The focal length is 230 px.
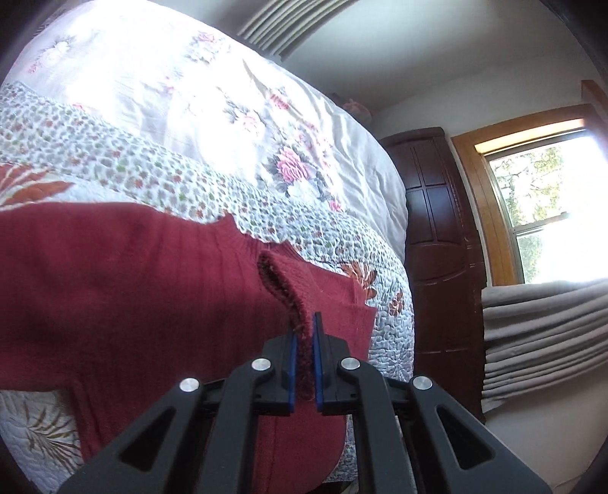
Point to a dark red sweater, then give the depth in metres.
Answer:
(133,274), 0.173 metres

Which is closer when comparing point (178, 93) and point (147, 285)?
point (147, 285)

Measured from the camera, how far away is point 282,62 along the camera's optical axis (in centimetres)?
117.2

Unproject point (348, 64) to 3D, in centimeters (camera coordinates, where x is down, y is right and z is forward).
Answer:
(-137.2, 31.6, 121.4)

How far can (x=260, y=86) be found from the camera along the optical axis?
679mm

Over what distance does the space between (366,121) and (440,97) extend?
0.68 m

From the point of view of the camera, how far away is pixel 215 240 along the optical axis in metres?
0.28

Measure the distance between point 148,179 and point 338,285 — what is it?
340 millimetres

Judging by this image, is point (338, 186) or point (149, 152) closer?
point (149, 152)

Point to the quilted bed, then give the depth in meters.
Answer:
(160, 179), 0.262 meters

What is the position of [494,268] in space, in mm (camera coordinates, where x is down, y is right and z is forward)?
(56, 970, 898)

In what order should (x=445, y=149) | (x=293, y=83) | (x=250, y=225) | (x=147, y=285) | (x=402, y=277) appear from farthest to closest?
(x=445, y=149) > (x=293, y=83) > (x=402, y=277) > (x=250, y=225) > (x=147, y=285)

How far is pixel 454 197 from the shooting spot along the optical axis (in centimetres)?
107.0

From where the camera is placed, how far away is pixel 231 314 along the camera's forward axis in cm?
23.8

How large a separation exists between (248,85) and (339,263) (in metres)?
0.70

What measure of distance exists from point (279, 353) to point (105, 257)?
18.6cm

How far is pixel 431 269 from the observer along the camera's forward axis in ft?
3.43

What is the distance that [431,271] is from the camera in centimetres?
104.0

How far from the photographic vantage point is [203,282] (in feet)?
0.75
